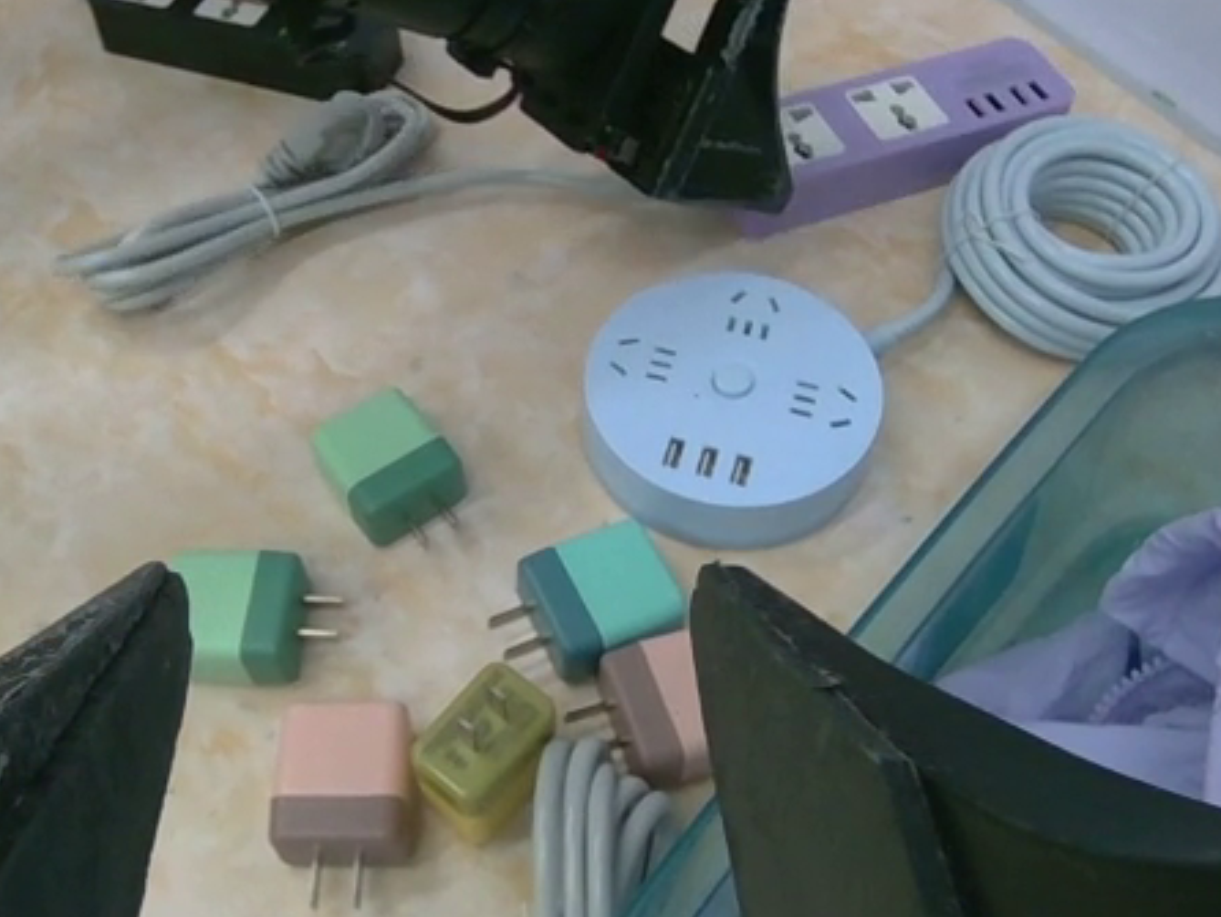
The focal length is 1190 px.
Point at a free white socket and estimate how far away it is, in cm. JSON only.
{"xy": [732, 376], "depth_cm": 43.4}
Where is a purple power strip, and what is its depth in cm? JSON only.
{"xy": [885, 132], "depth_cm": 50.2}
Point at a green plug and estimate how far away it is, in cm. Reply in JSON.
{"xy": [387, 458], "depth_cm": 42.4}
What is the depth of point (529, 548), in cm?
43.1
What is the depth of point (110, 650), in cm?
11.5
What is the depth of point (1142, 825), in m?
0.070
